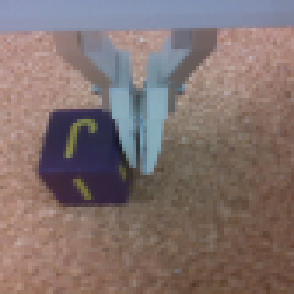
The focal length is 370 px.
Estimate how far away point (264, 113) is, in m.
0.21
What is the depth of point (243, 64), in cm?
23.2
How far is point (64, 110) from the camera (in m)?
0.18
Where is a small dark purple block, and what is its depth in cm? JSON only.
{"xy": [82, 162], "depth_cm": 16.3}
